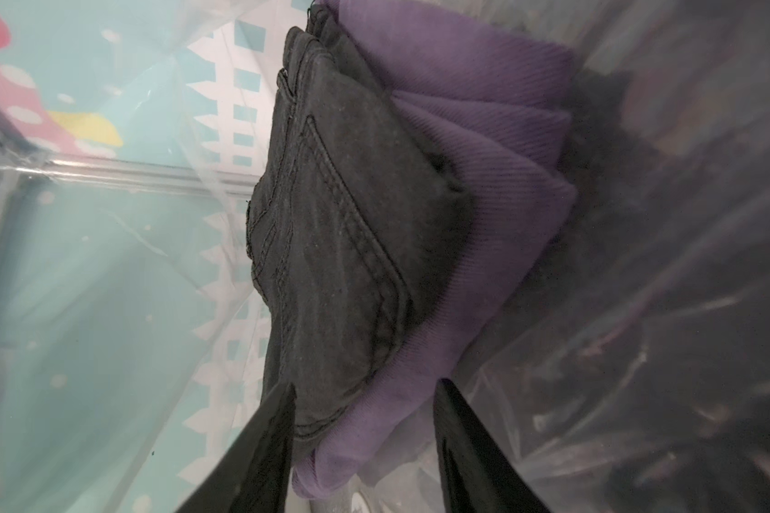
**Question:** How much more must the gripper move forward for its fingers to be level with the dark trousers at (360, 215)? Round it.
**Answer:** about 0.04 m

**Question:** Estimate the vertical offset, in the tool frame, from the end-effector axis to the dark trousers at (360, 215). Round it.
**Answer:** 0.04 m up

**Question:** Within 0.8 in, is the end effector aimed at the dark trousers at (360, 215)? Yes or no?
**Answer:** no

